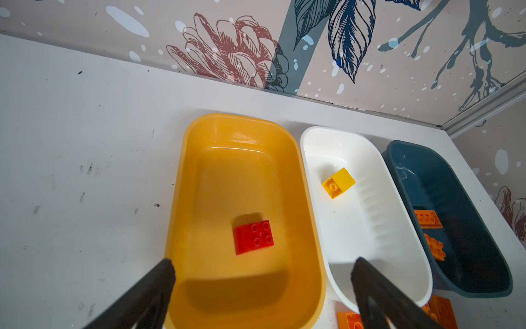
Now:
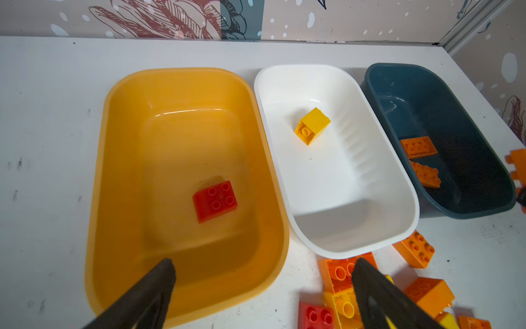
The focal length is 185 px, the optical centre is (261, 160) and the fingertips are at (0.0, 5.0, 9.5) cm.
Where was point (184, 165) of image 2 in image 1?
[228, 197]
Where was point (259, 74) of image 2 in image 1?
[304, 133]
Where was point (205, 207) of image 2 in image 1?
[245, 241]
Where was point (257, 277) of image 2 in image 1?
[292, 321]
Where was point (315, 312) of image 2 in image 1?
out of view
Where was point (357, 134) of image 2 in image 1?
[376, 197]
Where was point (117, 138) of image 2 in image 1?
[187, 166]
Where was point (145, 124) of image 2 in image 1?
[200, 154]
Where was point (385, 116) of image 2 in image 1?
[403, 187]
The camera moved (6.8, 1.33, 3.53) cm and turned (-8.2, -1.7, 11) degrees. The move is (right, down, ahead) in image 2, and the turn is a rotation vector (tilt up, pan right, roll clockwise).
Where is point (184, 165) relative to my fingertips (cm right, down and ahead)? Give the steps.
In image 1: (228, 197)
Lens distortion: small
Corrected for the turn = (228, 197) rotated by (8.2, 1.7, -11) degrees = (239, 175)
Shift in x = 239 - 184 = 55 px
Pixels from centre = 239 - 261 = -22 px
Depth = (focal length * move right - pixels from centre * move ahead) / shift = (185 * 6.8 - (-22) * 3.53) / 55 = (1258 - (-77.66)) / 55 = 1335.66 / 55 = 24.3 cm
Right of the camera = (x - centre x) * depth / focal length = (184 - 261) * 24.3 / 185 = -10.1 cm
Down from the camera = (y - centre y) * depth / focal length = (165 - 160) * 24.3 / 185 = 0.7 cm
Offset = (right, down, depth) - fingertips = (-10.1, 0.7, 24.3) - (0.0, 5.0, 9.5) = (-10.1, -4.3, 14.8) cm
Is that point where the fingertips would close? no
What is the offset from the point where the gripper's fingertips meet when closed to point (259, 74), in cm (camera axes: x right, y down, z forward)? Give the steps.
In image 1: (304, 133)
Lens distortion: small
Corrected for the turn = (304, 133) rotated by (8.2, 1.7, -11) degrees = (303, 96)
Shift in x = 303 - 259 = 44 px
Pixels from centre = 303 - 261 = 42 px
Depth = (focal length * move right - pixels from centre * move ahead) / shift = (185 * 6.8 - 42 * 3.53) / 44 = (1258 - 148.26) / 44 = 1109.74 / 44 = 25.2 cm
Right of the camera ≈ -0.3 cm
Down from the camera ≈ -11.0 cm
Offset = (right, down, depth) - fingertips = (-0.3, -11.0, 25.2) - (0.0, 5.0, 9.5) = (-0.3, -16.0, 15.7) cm
Is that point where the fingertips would close? no
